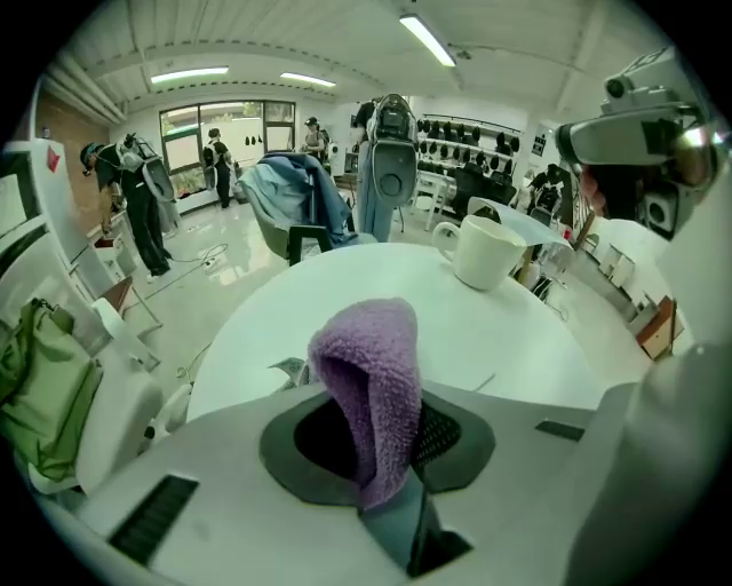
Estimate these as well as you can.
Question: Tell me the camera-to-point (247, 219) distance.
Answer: About 2.28 metres.

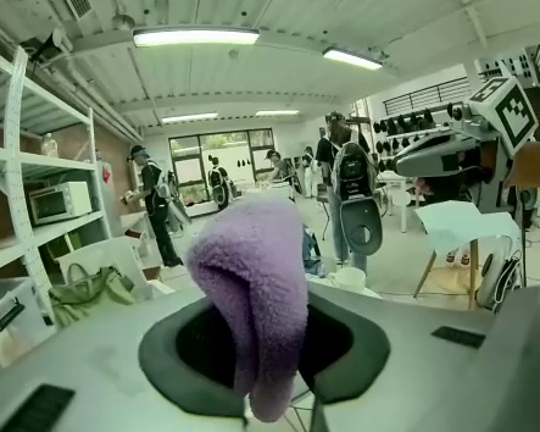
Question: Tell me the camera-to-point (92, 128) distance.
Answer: About 1.11 metres.

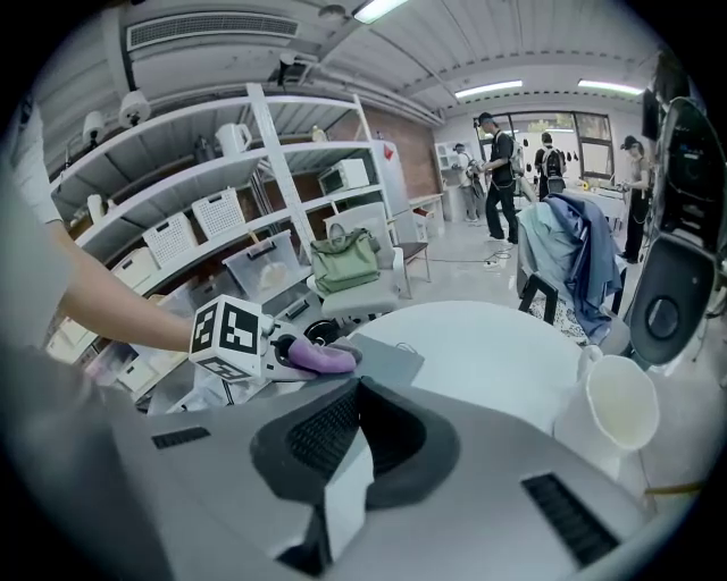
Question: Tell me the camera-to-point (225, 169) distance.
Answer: About 0.72 metres.

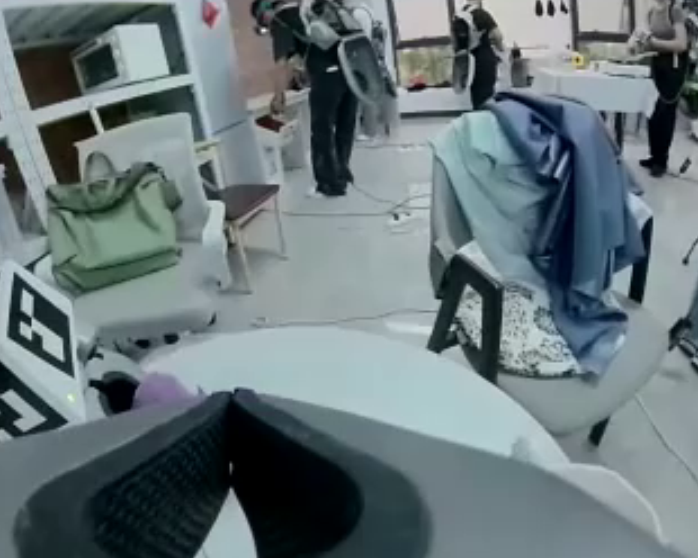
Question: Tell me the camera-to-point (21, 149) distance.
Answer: About 0.69 metres.

